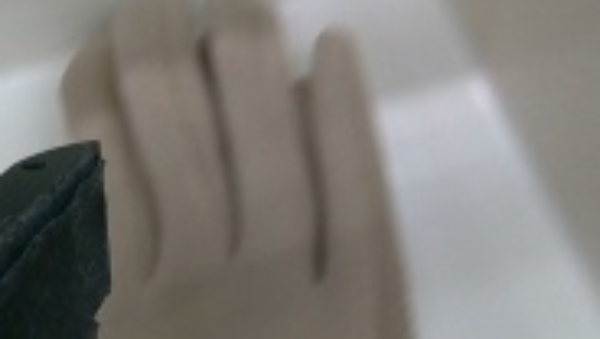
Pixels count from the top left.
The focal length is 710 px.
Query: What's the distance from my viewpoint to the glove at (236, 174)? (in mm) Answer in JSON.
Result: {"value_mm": 243}
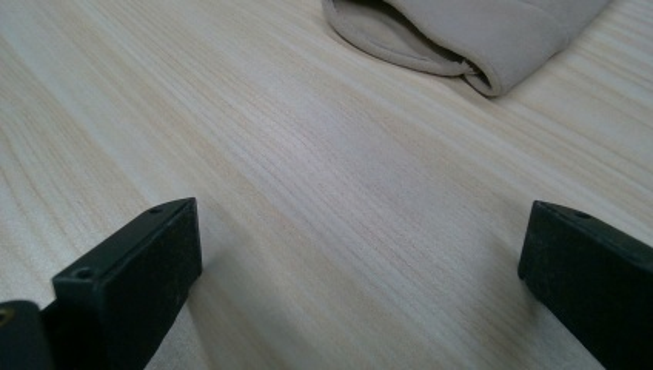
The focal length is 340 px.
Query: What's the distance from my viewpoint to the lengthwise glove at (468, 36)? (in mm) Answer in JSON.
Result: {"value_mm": 132}
